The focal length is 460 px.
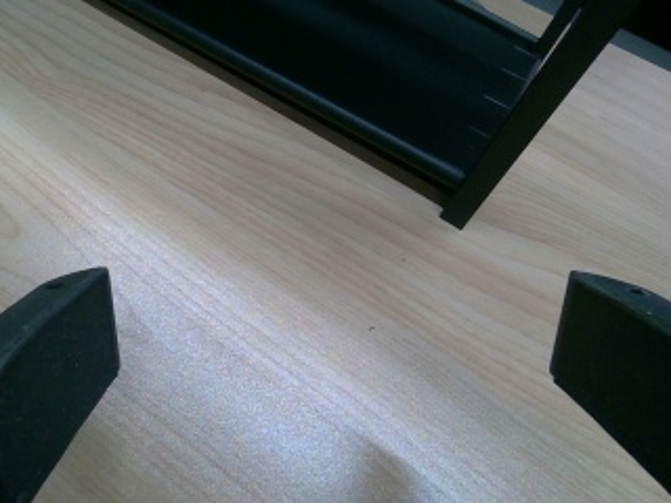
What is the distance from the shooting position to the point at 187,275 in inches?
5.76

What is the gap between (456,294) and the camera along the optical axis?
0.183 meters

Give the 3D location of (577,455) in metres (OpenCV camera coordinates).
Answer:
(0.078, 0.066, 0.154)

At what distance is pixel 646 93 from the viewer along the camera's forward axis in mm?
402

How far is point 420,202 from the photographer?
21.2cm

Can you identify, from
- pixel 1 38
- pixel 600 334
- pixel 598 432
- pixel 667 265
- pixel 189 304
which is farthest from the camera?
pixel 667 265

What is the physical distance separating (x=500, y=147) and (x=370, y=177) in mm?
58

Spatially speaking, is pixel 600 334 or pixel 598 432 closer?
pixel 600 334

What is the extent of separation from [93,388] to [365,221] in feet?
0.436

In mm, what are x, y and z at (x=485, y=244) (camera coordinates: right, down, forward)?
(66, -3, 208)

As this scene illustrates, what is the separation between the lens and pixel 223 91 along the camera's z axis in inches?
8.64

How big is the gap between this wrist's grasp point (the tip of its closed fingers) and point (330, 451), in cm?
4.9

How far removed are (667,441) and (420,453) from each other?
0.073 metres

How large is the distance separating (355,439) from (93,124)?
15.5 centimetres

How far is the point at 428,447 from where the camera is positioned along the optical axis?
0.451 ft

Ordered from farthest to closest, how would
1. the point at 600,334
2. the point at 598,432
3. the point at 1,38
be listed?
the point at 1,38, the point at 598,432, the point at 600,334

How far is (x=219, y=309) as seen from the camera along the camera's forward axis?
143 millimetres

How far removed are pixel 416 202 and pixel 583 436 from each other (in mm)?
110

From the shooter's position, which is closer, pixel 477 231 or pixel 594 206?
pixel 477 231

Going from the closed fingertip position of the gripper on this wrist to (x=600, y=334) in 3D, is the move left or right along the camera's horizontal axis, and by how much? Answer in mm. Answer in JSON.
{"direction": "right", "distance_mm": 48}

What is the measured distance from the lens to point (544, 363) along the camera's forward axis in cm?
17.4

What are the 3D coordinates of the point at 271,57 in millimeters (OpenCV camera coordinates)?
(-33, -98, 228)

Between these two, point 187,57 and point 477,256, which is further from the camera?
point 187,57

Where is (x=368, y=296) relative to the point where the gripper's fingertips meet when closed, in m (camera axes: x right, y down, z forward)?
(0.013, 0.008, 0.054)

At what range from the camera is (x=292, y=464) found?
0.120 m

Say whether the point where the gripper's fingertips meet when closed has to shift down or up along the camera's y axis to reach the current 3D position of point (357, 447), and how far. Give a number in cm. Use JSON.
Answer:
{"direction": "down", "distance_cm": 4.7}

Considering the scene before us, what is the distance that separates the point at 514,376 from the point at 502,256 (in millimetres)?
59
